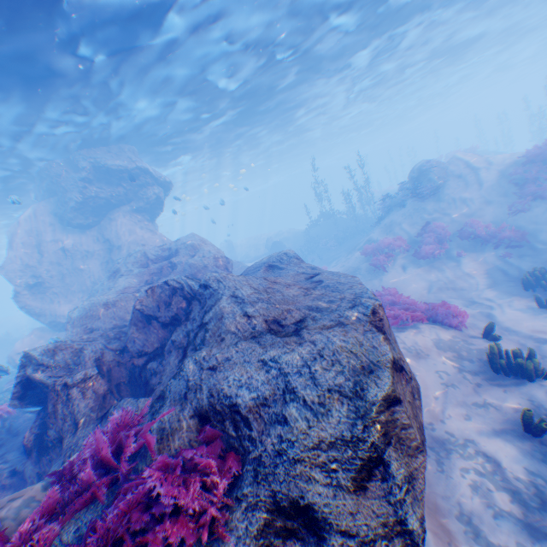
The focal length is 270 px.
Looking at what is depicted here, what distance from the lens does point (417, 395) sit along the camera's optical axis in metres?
3.85

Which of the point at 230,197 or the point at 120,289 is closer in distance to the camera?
the point at 120,289

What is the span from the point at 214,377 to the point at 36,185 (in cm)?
2453

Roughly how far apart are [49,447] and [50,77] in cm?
1307

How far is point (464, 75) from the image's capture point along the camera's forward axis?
113 ft

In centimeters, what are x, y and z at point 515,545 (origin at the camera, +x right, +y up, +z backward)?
(301, -338, -340)

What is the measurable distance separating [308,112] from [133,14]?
20.0m

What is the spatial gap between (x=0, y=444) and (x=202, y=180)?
36834 mm

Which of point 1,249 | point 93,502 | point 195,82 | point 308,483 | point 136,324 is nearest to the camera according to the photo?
point 308,483

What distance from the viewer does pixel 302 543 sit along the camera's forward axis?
2.54 metres

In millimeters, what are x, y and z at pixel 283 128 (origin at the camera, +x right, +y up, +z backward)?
(1029, 15162, -28625)

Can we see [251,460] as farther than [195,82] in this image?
No

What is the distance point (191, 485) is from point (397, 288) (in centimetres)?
1259

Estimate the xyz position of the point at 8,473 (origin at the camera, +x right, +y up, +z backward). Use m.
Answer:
(-6.12, -4.61, -6.32)

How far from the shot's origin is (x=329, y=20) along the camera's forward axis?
13523 millimetres

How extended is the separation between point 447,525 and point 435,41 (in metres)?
28.8

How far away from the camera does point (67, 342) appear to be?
6332 mm

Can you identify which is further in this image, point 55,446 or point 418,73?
point 418,73

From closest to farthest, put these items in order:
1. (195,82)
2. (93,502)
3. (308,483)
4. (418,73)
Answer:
(308,483), (93,502), (195,82), (418,73)

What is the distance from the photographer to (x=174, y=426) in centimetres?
341

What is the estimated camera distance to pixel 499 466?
4441 mm

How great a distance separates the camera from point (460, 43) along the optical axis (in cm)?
2297

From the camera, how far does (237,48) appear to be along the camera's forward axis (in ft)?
42.9
